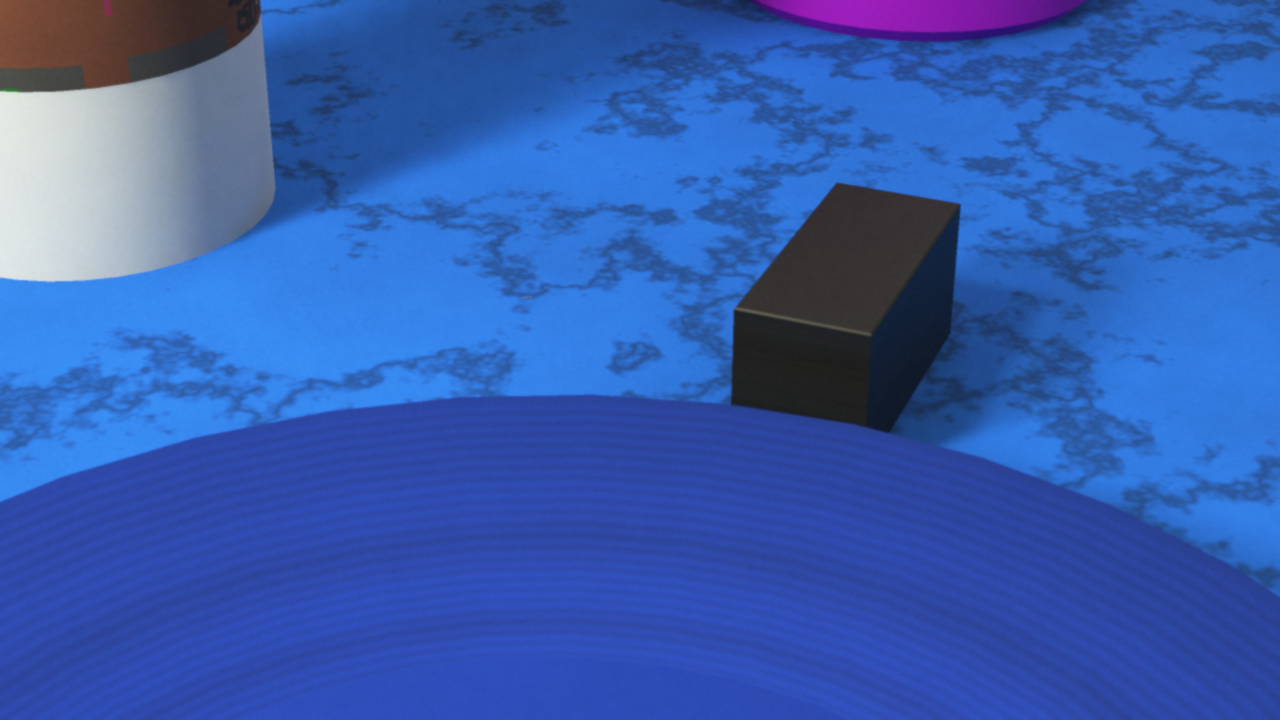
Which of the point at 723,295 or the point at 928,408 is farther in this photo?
the point at 723,295

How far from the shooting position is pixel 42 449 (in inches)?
15.04

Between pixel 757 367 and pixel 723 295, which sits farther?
pixel 723 295

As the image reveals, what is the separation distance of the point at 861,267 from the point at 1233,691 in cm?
11.0

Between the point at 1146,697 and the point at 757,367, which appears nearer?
the point at 1146,697

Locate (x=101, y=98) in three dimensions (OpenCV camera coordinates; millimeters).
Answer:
(-102, -50, 421)

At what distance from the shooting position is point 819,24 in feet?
1.828

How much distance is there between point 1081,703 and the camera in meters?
0.305

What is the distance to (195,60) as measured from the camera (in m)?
0.429

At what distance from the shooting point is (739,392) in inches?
14.84

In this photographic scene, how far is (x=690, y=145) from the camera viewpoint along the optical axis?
1.629 ft

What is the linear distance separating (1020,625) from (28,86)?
0.708 feet

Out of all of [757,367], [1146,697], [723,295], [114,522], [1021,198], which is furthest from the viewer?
[1021,198]

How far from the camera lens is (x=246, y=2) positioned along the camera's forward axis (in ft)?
1.447

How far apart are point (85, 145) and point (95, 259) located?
2.4 centimetres

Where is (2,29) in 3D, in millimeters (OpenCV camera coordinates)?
(-118, -61, 412)

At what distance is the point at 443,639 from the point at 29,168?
15.4cm

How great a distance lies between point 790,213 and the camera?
466mm

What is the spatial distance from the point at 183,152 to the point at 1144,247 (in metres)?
0.194

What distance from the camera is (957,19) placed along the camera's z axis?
0.547 metres

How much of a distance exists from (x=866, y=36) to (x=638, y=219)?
120 millimetres

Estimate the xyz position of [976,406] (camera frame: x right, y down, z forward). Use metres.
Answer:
(0.060, 0.008, 0.396)

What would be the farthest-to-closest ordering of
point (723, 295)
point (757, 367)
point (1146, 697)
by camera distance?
point (723, 295), point (757, 367), point (1146, 697)
